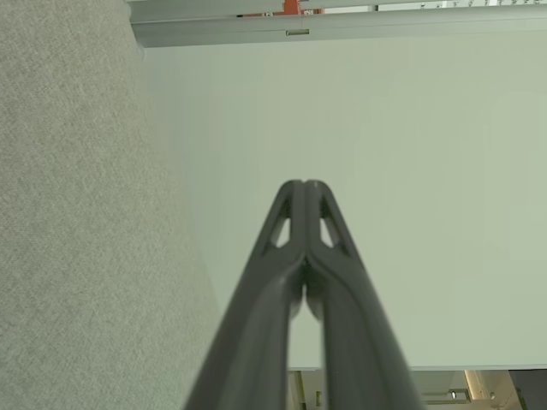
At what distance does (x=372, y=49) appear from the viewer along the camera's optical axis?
0.612 m

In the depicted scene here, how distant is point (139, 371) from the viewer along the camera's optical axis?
32.5 centimetres

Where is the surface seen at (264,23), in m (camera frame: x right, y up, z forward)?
(-0.014, 0.273, 0.607)

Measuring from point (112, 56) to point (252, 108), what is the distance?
1.381 feet

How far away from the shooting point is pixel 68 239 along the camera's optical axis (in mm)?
238

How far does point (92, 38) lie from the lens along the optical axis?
10.33 inches

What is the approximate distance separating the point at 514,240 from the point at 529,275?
11.5 centimetres

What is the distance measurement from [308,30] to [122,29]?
366 mm

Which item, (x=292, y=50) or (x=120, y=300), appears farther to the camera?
(x=292, y=50)

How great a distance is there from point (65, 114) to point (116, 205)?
7.8 centimetres

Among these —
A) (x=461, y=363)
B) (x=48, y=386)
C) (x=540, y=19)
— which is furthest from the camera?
(x=461, y=363)

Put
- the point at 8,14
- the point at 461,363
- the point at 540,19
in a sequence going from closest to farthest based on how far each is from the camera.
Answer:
the point at 8,14
the point at 540,19
the point at 461,363

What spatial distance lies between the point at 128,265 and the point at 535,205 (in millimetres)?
753

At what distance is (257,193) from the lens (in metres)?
0.814

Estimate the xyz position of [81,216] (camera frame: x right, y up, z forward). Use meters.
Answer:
(-0.112, -0.006, 0.251)

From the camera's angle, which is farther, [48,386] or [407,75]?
[407,75]

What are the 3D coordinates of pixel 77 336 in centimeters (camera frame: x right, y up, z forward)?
(-11.1, -7.4, 24.6)

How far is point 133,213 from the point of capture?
1.041ft

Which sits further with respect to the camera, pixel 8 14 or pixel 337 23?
pixel 337 23

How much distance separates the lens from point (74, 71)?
0.790 ft

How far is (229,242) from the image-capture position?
2.980 ft

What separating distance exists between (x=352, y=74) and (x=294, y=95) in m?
0.099

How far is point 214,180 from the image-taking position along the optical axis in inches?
31.64
